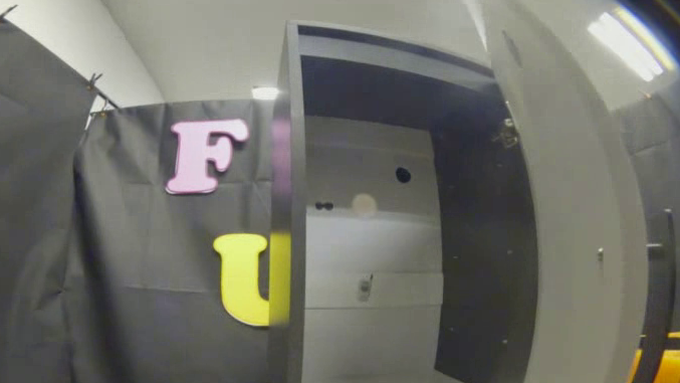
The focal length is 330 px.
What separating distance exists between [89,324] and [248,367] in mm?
529

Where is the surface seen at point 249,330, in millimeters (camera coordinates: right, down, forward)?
(-249, 454, 820)

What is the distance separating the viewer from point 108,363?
63.7 centimetres

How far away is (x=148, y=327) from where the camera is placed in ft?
2.392

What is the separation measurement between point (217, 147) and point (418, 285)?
0.843 metres

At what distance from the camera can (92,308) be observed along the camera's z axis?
0.695 m

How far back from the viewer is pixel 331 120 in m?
0.752

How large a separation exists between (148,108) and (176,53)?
1637mm

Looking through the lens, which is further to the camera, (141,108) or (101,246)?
(141,108)

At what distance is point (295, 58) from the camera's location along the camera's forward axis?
435 millimetres

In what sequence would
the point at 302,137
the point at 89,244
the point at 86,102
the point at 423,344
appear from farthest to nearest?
the point at 86,102, the point at 89,244, the point at 423,344, the point at 302,137

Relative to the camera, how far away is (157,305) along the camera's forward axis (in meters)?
0.767

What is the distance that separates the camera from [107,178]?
90.6 centimetres

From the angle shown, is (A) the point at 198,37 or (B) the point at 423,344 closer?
(B) the point at 423,344

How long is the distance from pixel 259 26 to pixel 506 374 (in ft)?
8.558

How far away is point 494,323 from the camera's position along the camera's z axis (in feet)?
1.621

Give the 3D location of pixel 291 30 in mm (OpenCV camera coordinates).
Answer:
(-53, -296, 455)

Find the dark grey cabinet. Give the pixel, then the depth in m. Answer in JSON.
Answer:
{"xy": [300, 294], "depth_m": 0.319}
